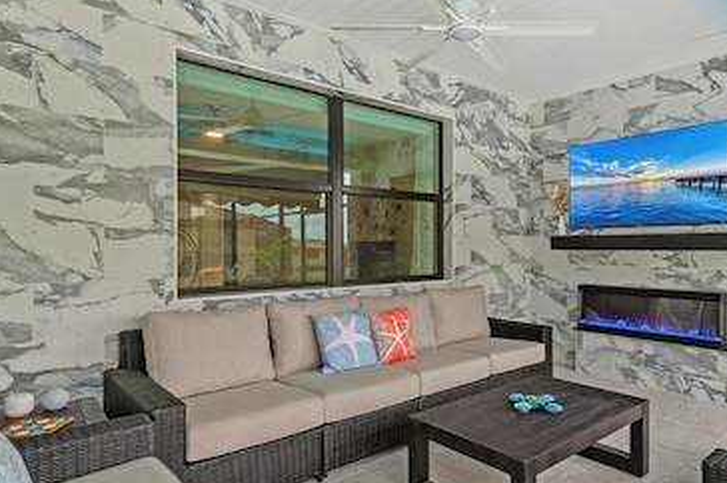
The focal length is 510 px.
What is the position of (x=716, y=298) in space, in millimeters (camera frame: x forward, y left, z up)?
(3835, -2970, -476)

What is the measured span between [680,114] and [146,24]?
4.13 m

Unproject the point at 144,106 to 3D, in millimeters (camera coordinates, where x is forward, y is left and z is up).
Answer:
(3255, 1253, 803)

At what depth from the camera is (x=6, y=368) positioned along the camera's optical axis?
292 cm

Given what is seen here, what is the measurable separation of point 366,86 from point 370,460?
2787 millimetres

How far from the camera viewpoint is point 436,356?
3643 millimetres

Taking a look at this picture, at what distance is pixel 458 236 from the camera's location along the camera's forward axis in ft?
15.7

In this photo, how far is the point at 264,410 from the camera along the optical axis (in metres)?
2.70

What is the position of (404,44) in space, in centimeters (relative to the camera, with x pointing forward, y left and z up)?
(412, -37, 160)

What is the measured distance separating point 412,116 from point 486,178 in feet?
3.34

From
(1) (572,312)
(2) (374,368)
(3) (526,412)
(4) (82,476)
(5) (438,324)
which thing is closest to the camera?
(4) (82,476)

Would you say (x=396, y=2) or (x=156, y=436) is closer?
(x=156, y=436)

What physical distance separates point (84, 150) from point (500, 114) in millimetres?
3686

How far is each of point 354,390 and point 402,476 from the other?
0.54 m

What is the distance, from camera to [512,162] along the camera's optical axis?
526 cm

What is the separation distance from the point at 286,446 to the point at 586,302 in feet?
11.2

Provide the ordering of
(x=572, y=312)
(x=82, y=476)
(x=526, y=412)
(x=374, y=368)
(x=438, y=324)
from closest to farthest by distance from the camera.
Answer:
(x=82, y=476) < (x=526, y=412) < (x=374, y=368) < (x=438, y=324) < (x=572, y=312)

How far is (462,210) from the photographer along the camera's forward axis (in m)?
4.81

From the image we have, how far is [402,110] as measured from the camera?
4497mm

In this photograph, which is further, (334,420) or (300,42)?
(300,42)

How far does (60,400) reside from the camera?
9.18ft

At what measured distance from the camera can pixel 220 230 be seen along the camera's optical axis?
3689 mm

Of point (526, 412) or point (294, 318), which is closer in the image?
point (526, 412)
